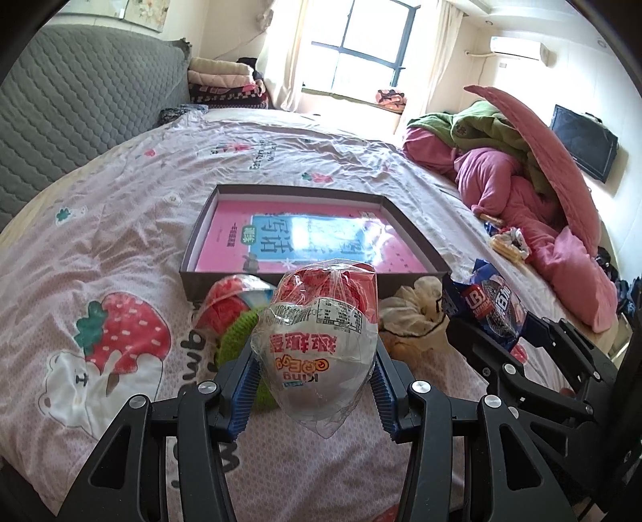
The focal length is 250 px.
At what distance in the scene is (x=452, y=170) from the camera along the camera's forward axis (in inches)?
32.50

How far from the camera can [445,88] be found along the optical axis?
2140 mm

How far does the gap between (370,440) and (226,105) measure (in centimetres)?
204.8

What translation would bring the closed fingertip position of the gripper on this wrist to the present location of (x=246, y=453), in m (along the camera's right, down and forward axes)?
(-0.047, 0.085, 0.001)

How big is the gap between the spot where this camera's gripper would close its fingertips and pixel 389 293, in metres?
0.155

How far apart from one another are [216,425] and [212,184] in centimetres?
44.1

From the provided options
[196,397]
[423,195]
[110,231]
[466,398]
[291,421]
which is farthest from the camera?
[423,195]

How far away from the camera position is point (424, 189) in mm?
613

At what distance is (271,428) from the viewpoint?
14.9 cm

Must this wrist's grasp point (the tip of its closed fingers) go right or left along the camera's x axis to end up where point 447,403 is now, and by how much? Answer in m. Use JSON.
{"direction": "right", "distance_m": 0.043}

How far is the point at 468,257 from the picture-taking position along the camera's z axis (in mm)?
396

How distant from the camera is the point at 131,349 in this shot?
0.157 m

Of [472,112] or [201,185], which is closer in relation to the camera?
[201,185]

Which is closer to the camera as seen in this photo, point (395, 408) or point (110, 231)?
point (395, 408)

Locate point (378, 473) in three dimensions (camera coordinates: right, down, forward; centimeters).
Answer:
(4.4, 14.1, 13.1)

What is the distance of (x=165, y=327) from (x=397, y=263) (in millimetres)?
280

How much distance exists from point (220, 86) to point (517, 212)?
76.01 inches

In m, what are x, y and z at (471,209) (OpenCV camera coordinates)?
(0.463, -0.198, 0.621)

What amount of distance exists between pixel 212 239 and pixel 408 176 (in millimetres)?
614

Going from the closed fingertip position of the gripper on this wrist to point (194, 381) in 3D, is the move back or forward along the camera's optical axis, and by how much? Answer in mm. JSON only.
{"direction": "forward", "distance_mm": 29}

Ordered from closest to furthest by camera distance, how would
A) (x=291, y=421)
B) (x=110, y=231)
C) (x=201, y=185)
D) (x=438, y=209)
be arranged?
(x=291, y=421), (x=110, y=231), (x=201, y=185), (x=438, y=209)

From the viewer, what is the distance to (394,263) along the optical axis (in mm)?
313

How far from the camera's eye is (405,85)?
246.1 centimetres

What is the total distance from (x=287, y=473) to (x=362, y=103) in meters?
3.187

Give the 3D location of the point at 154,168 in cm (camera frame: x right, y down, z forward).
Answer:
(-35.9, -23.6, 42.1)

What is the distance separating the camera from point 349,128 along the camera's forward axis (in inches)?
51.69

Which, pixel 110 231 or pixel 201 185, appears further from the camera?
pixel 201 185
